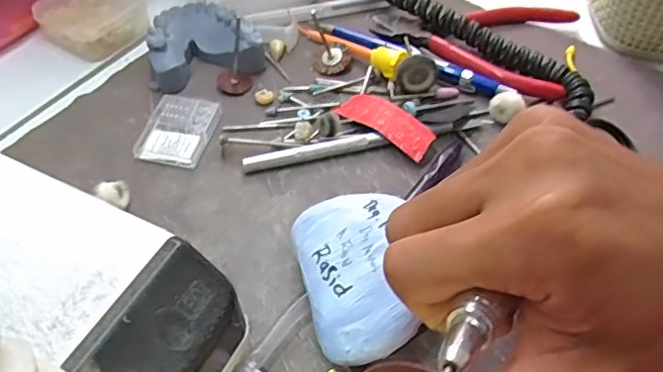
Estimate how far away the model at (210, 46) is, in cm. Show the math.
Edge pixels: (148, 60), (260, 33)
True size ≈ 6.9 cm
Size in the image = √((260 - 148)² + (60 - 33)²) = 115 px
Focal length ≈ 570 px
Distance = focal length × true size / size in the image = 570 × 6.9 / 115 = 34.2 cm
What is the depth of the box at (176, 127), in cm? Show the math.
Edge pixels: (134, 157), (219, 104)
True size ≈ 5.5 cm
Size in the image = √((219 - 134)² + (157 - 104)²) = 100 px
Distance = focal length × true size / size in the image = 570 × 5.5 / 100 = 31.4 cm
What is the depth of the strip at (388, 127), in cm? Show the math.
Edge pixels: (347, 99), (428, 148)
True size ≈ 5.2 cm
Size in the image = √((428 - 347)² + (148 - 99)²) = 95 px
Distance = focal length × true size / size in the image = 570 × 5.2 / 95 = 31.2 cm
